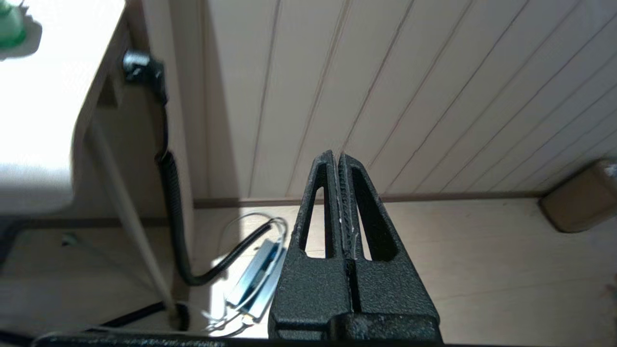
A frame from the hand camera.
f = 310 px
which is deeper the flat silver box seen at (255, 278) or point (483, 280) point (483, 280)
Assess if point (405, 102) is at a larger distance from the camera than point (61, 140). Yes or no? yes
Give me the depth of point (443, 252). Measure in mm. Number only. 1171
Where along the depth axis is point (404, 159), counting from the camera, in mm? Number only. 1053
Work out how far point (572, 305) is from the camera's viewpoint. Measure in mm. Number only. 1205
How far is the flat silver box seen at (255, 278) away from point (483, 280), in mm? Number only. 846
how far apart point (582, 270) and point (443, 252)
Measure in mm. Number only. 681
